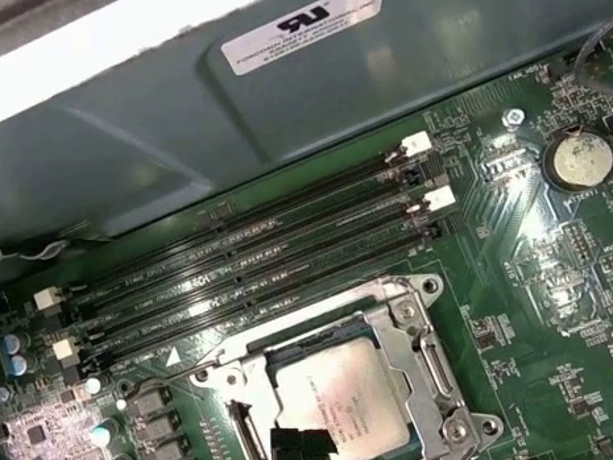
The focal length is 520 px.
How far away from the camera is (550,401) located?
0.645 feet

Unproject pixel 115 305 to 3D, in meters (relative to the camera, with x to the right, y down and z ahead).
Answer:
(-0.076, 0.030, 0.202)

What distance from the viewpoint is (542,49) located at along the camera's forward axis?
19.5 centimetres

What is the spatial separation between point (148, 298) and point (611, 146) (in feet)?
0.598

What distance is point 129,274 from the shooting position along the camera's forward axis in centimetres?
20.3

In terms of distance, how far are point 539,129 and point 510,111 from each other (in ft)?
0.042

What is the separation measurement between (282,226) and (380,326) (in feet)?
0.170

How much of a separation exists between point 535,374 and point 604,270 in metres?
0.045

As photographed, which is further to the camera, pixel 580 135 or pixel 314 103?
pixel 580 135

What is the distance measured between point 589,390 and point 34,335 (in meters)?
0.214

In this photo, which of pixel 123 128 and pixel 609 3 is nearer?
pixel 123 128

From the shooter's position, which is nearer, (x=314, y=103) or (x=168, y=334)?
(x=314, y=103)

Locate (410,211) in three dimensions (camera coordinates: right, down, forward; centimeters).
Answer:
(3.8, -0.7, 19.5)

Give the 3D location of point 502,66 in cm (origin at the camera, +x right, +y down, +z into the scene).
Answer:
(7.1, -6.0, 19.7)

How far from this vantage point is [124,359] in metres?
0.202

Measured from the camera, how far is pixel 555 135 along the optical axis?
19.7 cm

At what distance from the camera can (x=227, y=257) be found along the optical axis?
201mm

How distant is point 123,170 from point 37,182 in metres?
0.023

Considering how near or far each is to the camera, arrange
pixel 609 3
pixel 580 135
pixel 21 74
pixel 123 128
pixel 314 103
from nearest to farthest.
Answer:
pixel 21 74 < pixel 123 128 < pixel 314 103 < pixel 609 3 < pixel 580 135

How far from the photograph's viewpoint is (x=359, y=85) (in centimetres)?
14.5

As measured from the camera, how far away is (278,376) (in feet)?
0.634

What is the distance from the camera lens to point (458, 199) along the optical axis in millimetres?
200

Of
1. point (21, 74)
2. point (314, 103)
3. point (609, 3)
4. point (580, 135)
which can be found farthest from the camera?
point (580, 135)
